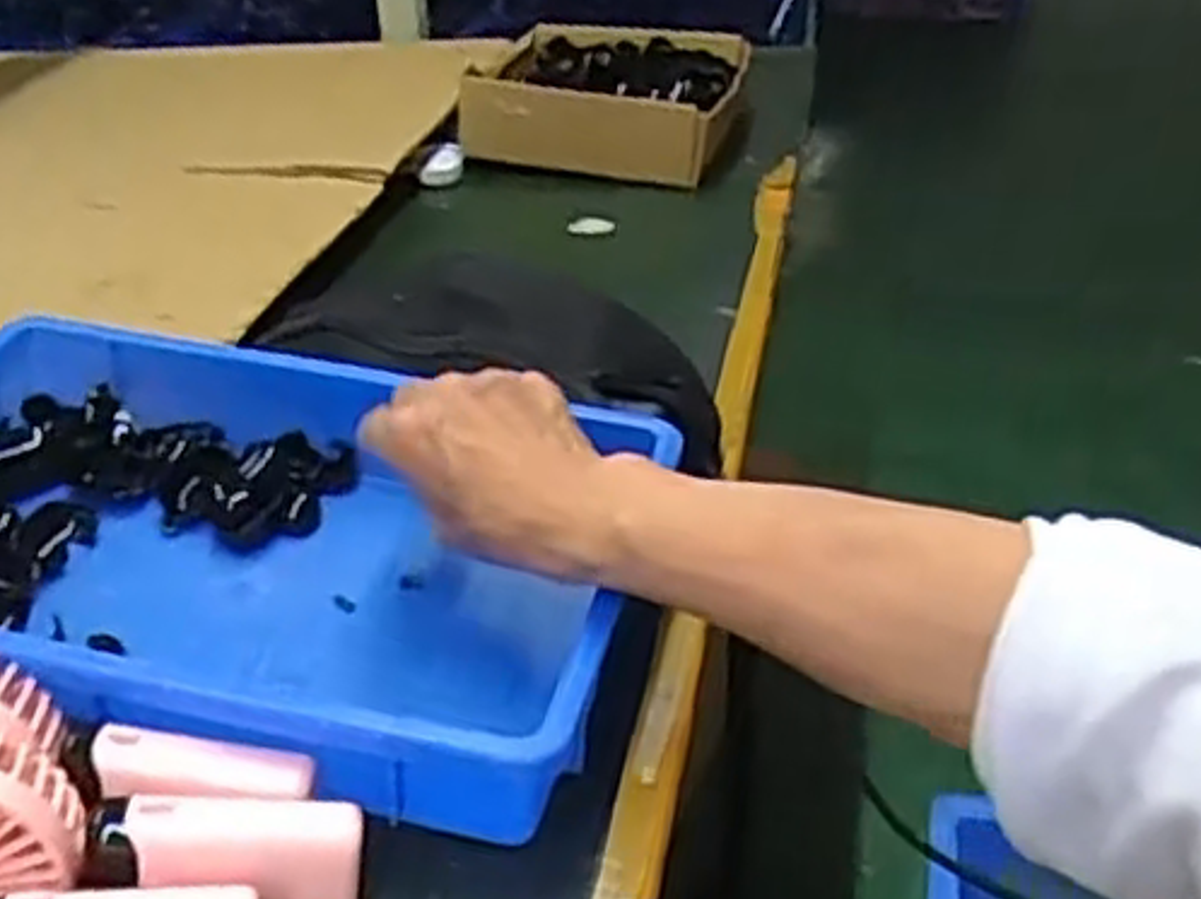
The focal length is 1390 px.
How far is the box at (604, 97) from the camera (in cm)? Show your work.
Opposite edges: (462, 80), (739, 116)
Physical span ≈ 23.1 cm
Span in the image = √((739 - 462)² + (116 - 80)²) = 279 px
Depth = focal length × physical span / span in the image = 1390 × 23.1 / 279 = 115.1 cm
